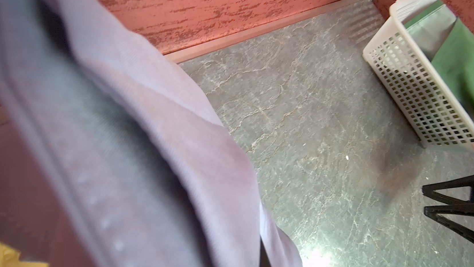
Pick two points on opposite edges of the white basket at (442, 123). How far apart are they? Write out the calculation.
Physical size ≈ 30.9 cm
Opposite edges: (393, 4), (440, 147)
Apparent size = sqrt((440 - 393)^2 + (147 - 4)^2) = 151 px
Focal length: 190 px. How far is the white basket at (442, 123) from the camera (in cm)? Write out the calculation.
Distance from the camera = focal length * physical size / apparent size = 190 * 30.9 / 151 = 38.9 cm
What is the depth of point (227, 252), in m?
0.071
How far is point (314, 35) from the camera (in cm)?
45.0
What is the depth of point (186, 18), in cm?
28.0
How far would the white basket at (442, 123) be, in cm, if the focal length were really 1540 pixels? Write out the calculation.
Distance from the camera = focal length * physical size / apparent size = 1540 * 30.9 / 151 = 315.1 cm
